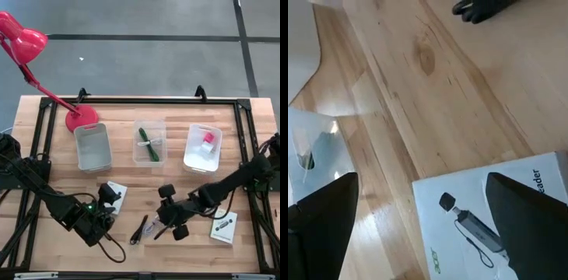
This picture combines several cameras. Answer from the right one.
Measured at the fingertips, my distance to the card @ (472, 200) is 8cm.
